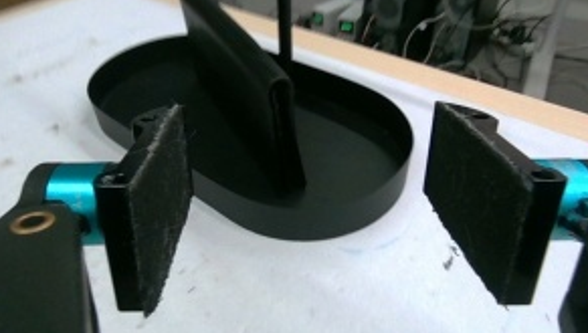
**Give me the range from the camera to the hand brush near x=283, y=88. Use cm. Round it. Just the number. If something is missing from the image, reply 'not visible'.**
not visible

**Estimate the real-world distance between the point at x=544, y=275 and the point at x=372, y=150. Use cm. Round it. Just the number.**
14

**The panel near x=237, y=77: more than 10 centimeters from the lens or not? If something is missing from the image, reply 'not visible'.**
Yes.

